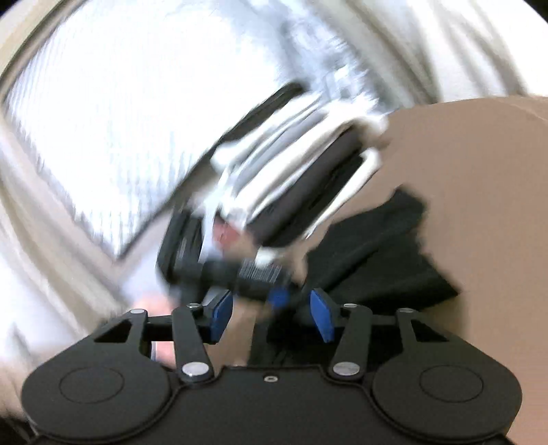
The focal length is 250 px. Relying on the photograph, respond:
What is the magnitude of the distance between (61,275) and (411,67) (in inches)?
82.71

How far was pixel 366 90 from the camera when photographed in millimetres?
1022

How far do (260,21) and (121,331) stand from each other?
1.361m

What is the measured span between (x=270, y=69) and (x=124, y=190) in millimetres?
921

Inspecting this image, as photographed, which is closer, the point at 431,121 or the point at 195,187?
the point at 431,121

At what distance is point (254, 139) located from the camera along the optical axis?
51.5cm

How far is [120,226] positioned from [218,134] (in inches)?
28.31

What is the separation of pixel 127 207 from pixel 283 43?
44.98 inches

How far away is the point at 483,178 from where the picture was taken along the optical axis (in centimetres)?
25.6

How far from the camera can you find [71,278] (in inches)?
42.45

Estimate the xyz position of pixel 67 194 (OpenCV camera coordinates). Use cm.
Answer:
(-115.3, -24.9, 109.8)

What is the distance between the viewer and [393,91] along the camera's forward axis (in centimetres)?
98.4

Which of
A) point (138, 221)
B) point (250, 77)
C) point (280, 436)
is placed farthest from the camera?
point (138, 221)

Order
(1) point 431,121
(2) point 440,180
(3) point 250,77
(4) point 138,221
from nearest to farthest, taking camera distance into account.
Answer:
(2) point 440,180, (1) point 431,121, (3) point 250,77, (4) point 138,221

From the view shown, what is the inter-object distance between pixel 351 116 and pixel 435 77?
56.1cm

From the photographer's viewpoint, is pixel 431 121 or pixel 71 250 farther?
pixel 71 250

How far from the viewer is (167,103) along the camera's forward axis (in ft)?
3.236

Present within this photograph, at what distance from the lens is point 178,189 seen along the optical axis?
1208mm

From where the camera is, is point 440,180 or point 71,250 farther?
point 71,250

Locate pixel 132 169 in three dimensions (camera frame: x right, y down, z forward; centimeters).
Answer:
(-68.8, -34.6, 111.1)

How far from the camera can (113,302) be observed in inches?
48.85

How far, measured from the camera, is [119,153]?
1.077 m

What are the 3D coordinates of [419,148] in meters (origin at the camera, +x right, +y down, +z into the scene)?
(0.321, -0.195, 0.460)
